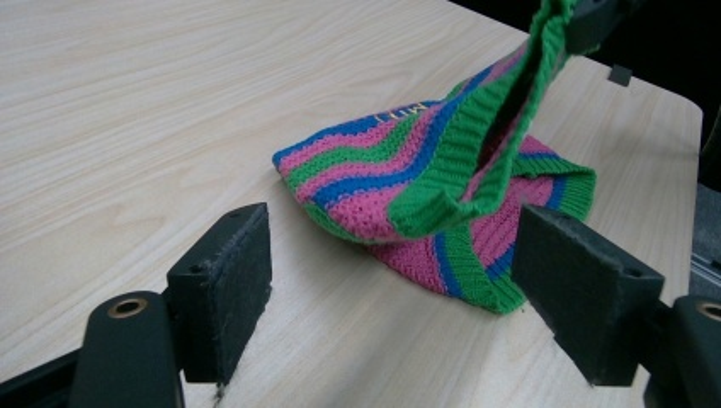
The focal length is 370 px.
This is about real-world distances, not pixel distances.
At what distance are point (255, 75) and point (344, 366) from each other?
0.740ft

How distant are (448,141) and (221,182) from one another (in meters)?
0.128

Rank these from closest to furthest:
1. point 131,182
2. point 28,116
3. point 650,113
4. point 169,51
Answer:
1. point 131,182
2. point 28,116
3. point 169,51
4. point 650,113

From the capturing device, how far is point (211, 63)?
287 mm

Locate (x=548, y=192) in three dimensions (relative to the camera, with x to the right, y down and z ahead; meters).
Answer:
(0.117, -0.007, 0.230)

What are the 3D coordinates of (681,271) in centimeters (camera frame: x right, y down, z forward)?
(18.9, 3.9, 21.6)

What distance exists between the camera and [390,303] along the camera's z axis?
172mm

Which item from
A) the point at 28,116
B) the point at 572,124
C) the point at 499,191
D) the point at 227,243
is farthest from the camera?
the point at 572,124

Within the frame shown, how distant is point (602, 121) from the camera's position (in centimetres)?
32.3

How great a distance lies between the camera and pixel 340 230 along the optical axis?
15.9cm

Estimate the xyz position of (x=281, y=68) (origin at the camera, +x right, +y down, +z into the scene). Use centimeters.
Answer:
(-6.4, -11.0, 29.8)

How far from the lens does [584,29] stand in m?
0.134

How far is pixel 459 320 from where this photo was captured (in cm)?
17.2

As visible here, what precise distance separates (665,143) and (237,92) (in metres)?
0.356

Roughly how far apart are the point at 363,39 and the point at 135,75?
0.657ft

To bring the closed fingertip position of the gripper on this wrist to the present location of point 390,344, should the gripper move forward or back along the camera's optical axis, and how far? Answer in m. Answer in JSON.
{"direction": "forward", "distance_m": 0.046}

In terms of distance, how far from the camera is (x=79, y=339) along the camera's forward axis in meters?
0.141

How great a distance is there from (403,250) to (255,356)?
83 mm

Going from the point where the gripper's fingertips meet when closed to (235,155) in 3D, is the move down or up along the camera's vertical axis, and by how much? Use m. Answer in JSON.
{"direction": "up", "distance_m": 0.037}

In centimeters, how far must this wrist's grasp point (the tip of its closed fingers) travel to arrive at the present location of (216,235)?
5.2

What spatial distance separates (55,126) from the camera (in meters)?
0.215

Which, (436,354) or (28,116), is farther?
(28,116)

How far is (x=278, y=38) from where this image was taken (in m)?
0.331

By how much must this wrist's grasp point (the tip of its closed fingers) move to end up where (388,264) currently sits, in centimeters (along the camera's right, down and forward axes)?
(0.4, 2.3, 7.2)

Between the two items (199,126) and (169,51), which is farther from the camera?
(169,51)

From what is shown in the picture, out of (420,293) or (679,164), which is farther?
(679,164)
